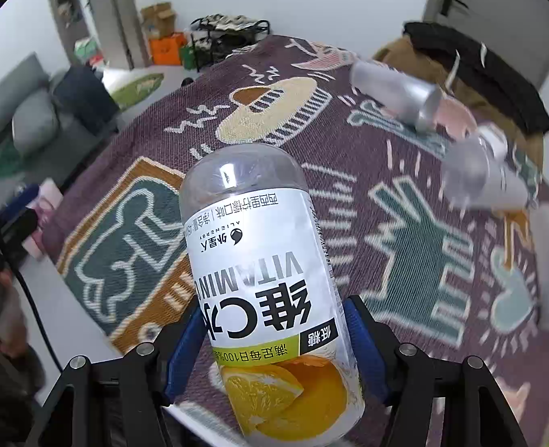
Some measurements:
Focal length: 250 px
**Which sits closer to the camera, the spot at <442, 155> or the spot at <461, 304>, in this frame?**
The spot at <461, 304> sits closer.

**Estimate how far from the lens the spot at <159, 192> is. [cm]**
The camera is 25.9 centimetres from the spot at <159, 192>.

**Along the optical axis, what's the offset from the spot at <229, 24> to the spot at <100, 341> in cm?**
Just about -119.4 centimetres.

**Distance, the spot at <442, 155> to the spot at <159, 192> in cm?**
My estimate is 39.9 centimetres.

